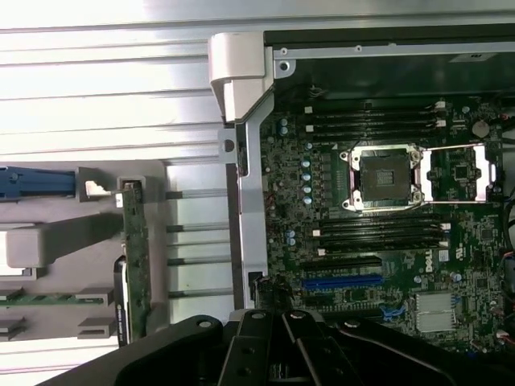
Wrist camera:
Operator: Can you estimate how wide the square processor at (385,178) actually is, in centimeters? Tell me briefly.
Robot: Side to side, the width of the square processor at (385,178) is about 5.8 cm.
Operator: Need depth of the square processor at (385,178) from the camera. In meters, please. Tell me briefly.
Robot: The depth of the square processor at (385,178) is 0.360 m.
